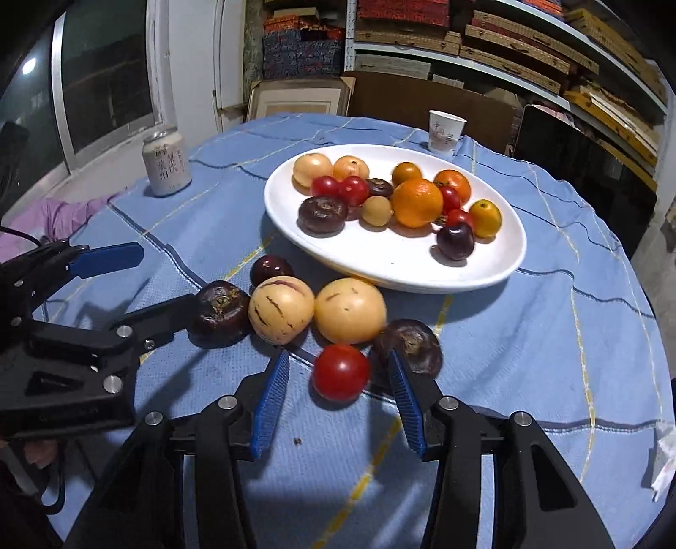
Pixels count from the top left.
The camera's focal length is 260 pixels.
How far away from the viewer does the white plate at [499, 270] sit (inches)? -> 6 in.
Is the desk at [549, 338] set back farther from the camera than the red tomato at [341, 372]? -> Yep.
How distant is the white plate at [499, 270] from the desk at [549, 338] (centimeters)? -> 8 cm.
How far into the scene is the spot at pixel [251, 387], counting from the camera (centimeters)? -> 9 cm.
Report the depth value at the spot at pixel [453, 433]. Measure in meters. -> 0.06 m.
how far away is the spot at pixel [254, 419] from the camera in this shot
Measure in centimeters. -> 7 cm.
